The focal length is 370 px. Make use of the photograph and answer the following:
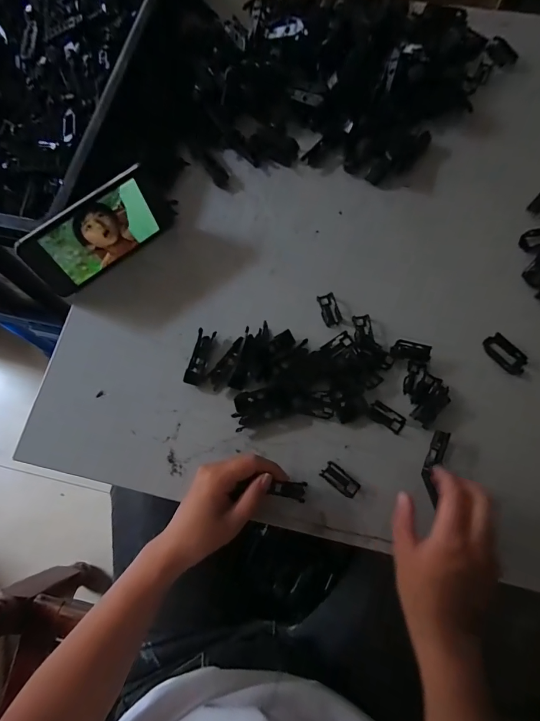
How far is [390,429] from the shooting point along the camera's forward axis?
0.399 metres

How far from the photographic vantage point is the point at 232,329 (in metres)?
0.437

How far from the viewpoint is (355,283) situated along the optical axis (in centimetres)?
47.2

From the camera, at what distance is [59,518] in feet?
2.965

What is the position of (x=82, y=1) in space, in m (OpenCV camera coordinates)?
(-0.287, -0.541, 0.598)

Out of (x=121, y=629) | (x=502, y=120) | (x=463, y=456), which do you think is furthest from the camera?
(x=502, y=120)

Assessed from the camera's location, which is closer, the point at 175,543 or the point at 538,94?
the point at 175,543

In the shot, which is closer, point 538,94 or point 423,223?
point 423,223

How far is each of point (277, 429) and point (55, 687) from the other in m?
0.288

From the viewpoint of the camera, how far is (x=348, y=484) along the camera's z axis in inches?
14.60

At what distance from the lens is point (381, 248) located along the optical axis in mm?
485

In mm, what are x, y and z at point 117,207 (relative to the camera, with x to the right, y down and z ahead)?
(-173, -170, 426)

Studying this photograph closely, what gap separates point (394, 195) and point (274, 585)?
55.9cm

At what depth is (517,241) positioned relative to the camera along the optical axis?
478 mm

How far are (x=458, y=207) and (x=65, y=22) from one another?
0.631m

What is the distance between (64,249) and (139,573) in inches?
13.81

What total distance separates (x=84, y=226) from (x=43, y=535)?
0.843 meters

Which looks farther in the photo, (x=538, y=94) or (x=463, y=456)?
(x=538, y=94)

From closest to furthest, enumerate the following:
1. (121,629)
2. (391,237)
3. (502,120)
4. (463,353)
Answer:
1. (121,629)
2. (463,353)
3. (391,237)
4. (502,120)

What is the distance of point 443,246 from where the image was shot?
0.477 meters

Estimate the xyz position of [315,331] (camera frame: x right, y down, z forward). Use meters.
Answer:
(0.052, -0.032, 0.436)

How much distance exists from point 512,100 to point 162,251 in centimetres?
52.4

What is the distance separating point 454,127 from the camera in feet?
1.744
